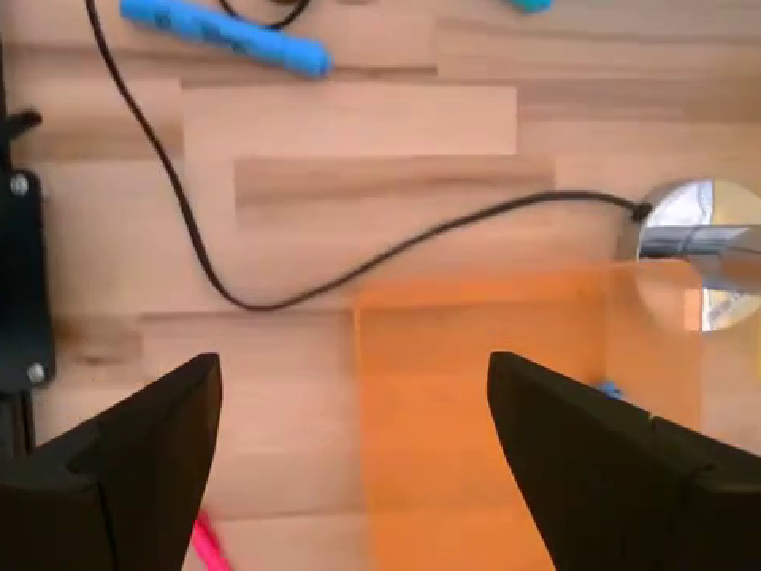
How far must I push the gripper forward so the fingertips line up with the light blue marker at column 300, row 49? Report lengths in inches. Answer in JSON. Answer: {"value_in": 8.8}
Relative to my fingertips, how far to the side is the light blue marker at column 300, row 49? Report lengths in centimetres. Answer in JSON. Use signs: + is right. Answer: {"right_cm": -1.8}
